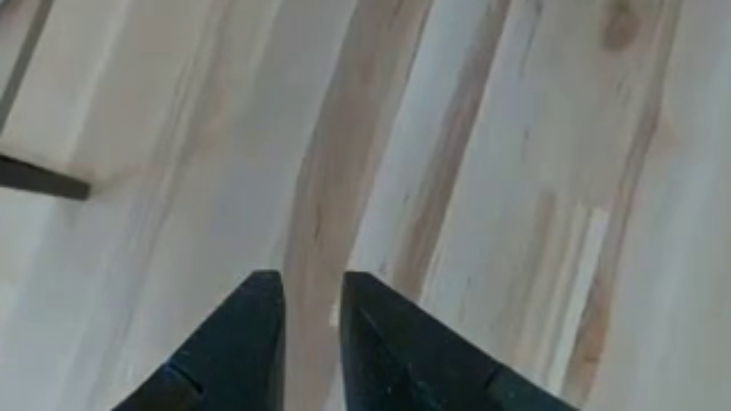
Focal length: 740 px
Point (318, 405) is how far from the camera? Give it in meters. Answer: Approx. 0.424 meters.
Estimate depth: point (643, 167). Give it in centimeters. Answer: Approx. 45.4 centimeters.
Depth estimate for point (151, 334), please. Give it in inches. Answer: Approx. 16.6 inches.
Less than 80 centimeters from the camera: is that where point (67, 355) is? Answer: Yep.
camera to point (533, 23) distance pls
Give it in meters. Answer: Approx. 0.460 meters.
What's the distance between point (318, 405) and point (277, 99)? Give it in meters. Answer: Approx. 0.180 meters.
